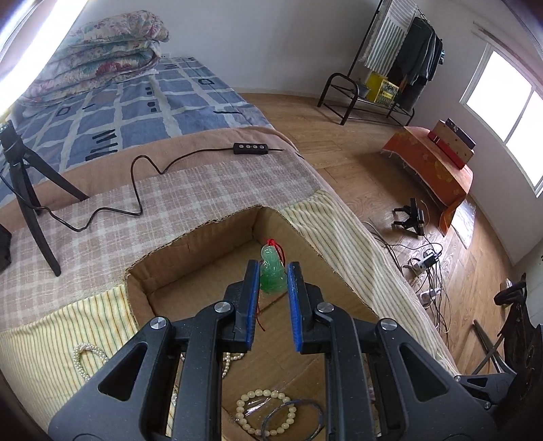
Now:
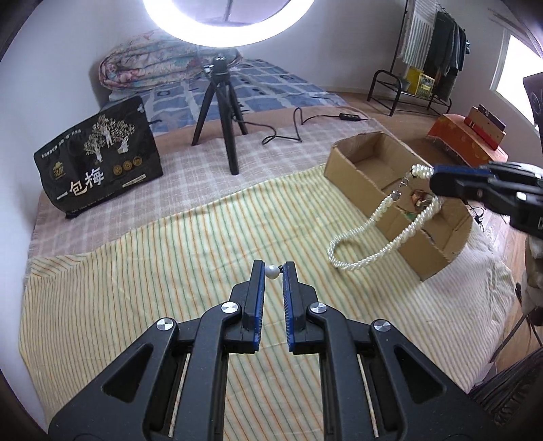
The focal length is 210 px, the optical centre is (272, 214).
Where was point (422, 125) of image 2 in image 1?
[378, 136]
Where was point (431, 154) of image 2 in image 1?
[385, 171]
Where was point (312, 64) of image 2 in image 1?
[257, 63]
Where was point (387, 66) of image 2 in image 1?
[345, 70]
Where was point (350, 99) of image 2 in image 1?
[296, 104]
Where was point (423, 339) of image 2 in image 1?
out of view
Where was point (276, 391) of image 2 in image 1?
out of view
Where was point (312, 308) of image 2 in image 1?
on the gripper
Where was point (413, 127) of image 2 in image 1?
[366, 139]
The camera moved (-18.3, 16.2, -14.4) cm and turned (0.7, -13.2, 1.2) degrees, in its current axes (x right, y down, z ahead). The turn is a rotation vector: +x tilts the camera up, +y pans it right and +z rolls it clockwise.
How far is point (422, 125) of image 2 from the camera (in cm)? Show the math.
In image 1: (378, 136)
Lens distortion: too large to triangulate
Depth by eye ≈ 154.3 cm
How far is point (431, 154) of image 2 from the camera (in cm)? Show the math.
In image 1: (385, 171)
Lens distortion: too large to triangulate
Depth by eye ≈ 117.3 cm
